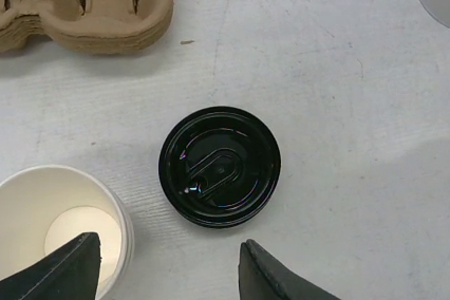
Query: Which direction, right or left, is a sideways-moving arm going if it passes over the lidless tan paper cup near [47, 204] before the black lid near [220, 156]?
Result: right
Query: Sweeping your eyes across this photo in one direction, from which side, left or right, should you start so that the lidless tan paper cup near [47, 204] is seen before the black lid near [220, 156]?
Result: left
